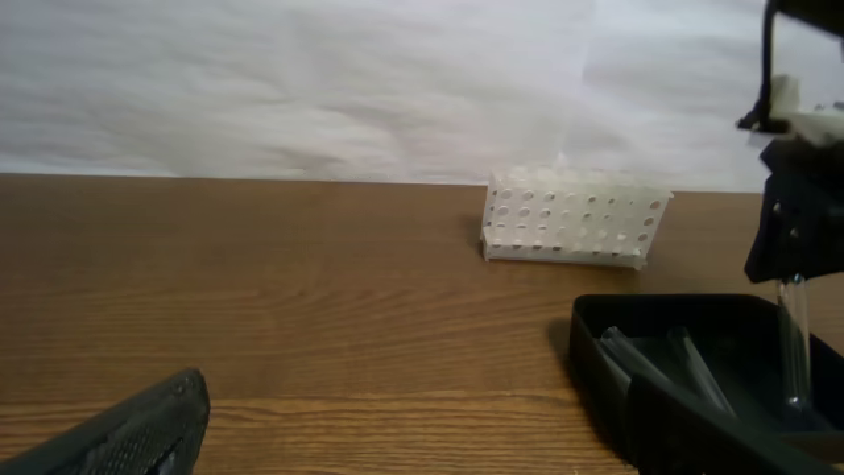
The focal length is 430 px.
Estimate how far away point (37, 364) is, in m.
0.310
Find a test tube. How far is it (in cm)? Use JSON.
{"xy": [795, 350], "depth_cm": 31.0}
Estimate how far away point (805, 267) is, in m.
0.267
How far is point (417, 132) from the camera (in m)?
0.601
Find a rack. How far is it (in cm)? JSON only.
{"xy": [569, 217], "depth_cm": 46.0}
